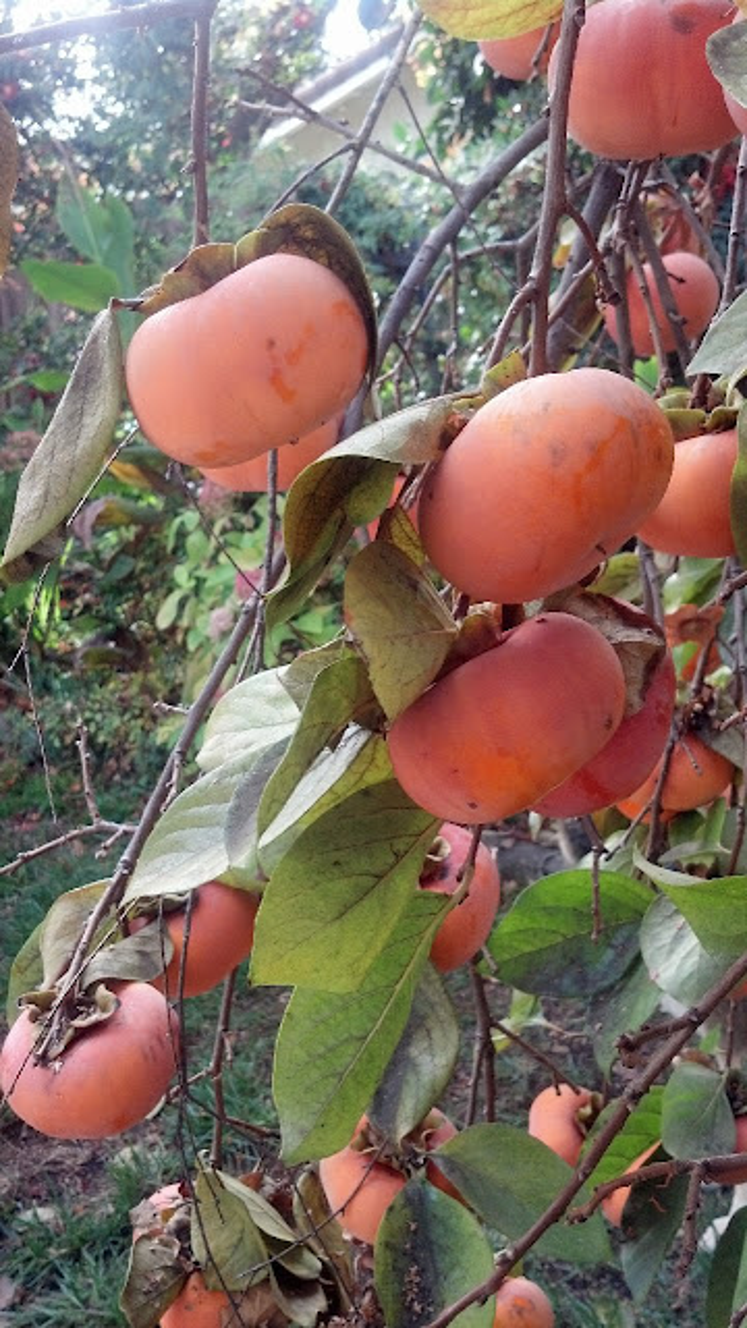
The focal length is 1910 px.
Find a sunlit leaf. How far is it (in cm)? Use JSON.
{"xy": [341, 893], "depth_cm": 56.1}
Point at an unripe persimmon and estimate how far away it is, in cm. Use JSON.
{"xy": [544, 482], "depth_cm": 47.6}
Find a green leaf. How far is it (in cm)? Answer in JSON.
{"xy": [347, 1040], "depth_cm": 67.0}
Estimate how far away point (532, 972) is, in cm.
83.9
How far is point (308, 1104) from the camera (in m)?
0.673
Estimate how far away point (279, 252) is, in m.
0.557
